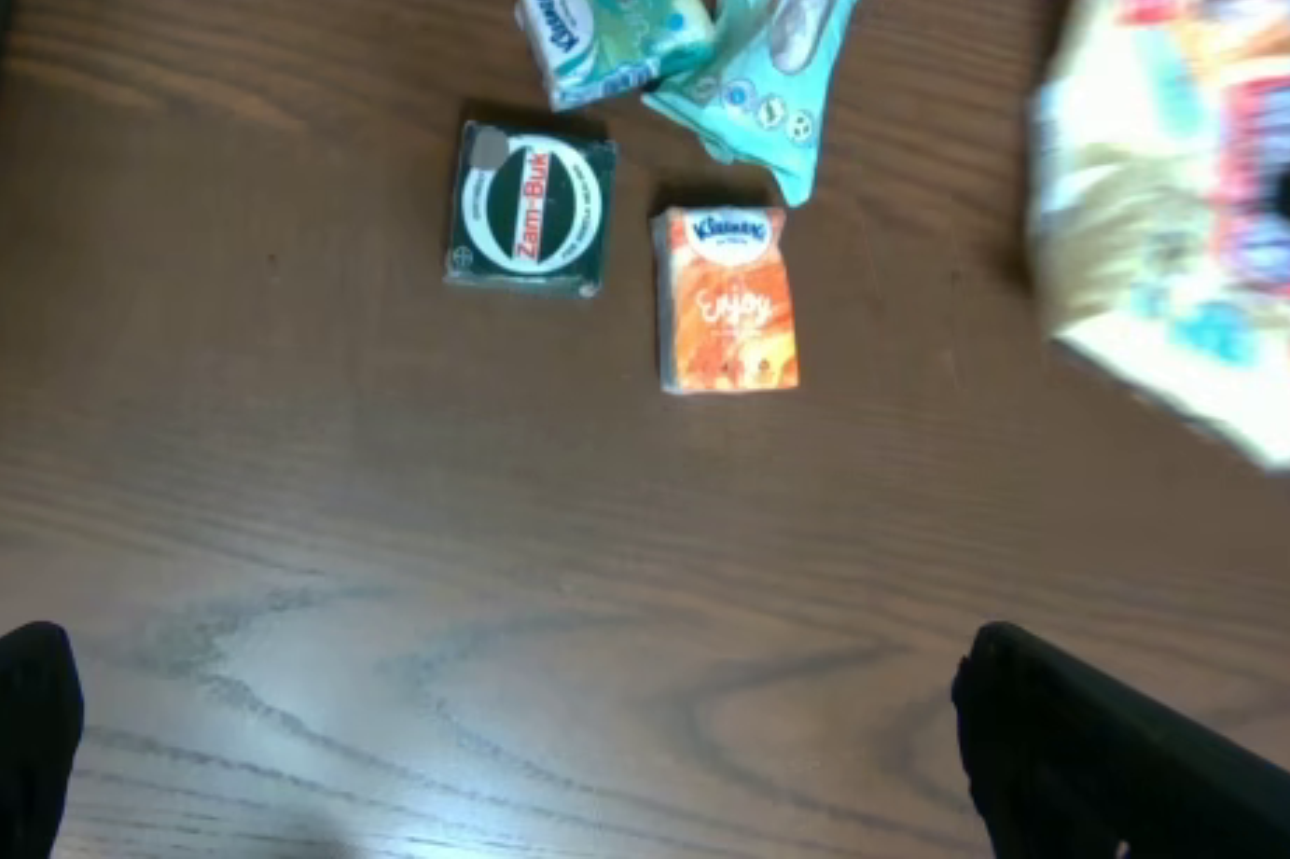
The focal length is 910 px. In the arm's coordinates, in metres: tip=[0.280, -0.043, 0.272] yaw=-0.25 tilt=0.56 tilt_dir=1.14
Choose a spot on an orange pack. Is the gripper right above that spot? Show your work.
Orange pack: pixel (723, 284)
Where the gripper would land: (431, 502)
Error right in the picture ≈ 0.112 m
Error up in the picture ≈ 0.088 m
Picture right, in the arm's axes = (cos(yaw), sin(yaw)) = (cos(-0.25), sin(-0.25)) = (0.969, -0.247)
Picture up, in the arm's axes = (-sin(yaw), cos(yaw)) = (0.247, 0.969)
Move = error right × picture right + error up × picture up = 0.112 × (0.969, -0.247) + 0.088 × (0.247, 0.969) = (0.130, 0.058) m
Target = tip + move = (0.280, -0.043) + (0.130, 0.058) = (0.410, 0.015) m
Distance to move = √(0.130² + 0.058²) = 0.142 m
Lined up (within 0.02 m)? 0.142 ≥ 0.02, so no
